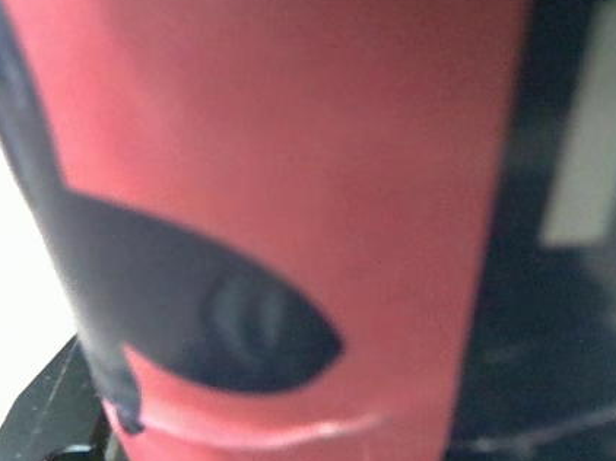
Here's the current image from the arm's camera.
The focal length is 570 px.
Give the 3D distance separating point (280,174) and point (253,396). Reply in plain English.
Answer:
About 2.3 centimeters, straight-line.
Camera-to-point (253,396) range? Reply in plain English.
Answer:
It's 5.5 centimeters away.
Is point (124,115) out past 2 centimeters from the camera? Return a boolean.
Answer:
true
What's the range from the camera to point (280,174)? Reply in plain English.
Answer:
Around 4.5 centimeters.
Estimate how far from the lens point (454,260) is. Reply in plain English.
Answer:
Close to 4.7 centimeters.
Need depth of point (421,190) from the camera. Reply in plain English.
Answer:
Roughly 4.5 centimeters from the viewpoint.
